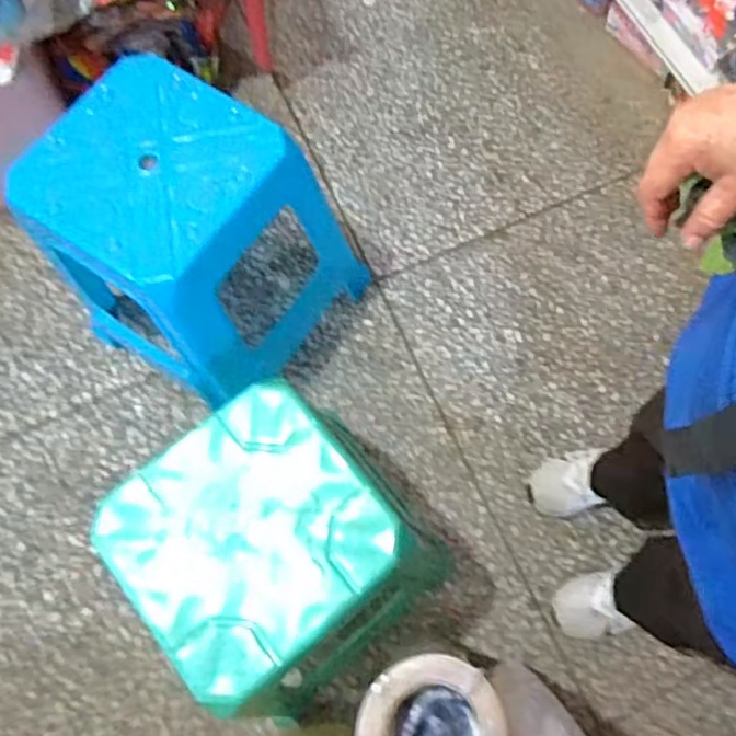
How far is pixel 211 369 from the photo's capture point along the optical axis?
1.08 meters

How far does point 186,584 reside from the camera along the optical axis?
0.81m

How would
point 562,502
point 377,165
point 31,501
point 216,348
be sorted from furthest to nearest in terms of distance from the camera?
point 377,165
point 31,501
point 562,502
point 216,348

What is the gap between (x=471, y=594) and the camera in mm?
1172

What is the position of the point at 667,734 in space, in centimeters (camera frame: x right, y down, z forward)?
(46.7, 56.2, 109.2)

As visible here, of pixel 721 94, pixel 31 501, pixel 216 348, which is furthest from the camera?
pixel 31 501

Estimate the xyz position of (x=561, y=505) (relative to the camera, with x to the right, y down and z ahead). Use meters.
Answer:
(0.326, 0.226, 1.164)

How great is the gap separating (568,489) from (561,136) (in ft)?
2.40

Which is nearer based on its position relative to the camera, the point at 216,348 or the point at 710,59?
the point at 216,348

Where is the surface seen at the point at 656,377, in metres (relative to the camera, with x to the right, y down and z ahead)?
(0.536, 0.016, 1.255)

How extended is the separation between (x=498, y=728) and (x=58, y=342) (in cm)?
107.4

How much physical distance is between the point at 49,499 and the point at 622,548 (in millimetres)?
971

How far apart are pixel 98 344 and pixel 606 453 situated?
928mm

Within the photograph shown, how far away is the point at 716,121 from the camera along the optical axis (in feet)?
1.27

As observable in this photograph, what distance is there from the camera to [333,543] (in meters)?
0.81

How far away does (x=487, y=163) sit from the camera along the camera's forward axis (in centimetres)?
140.2

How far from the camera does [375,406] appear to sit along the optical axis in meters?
1.27

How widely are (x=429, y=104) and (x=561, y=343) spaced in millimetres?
587

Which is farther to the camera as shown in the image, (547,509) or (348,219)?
(348,219)

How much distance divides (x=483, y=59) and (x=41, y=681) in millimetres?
1412

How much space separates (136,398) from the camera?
131.5 centimetres

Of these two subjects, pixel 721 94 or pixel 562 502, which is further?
pixel 562 502

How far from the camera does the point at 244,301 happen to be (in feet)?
4.44
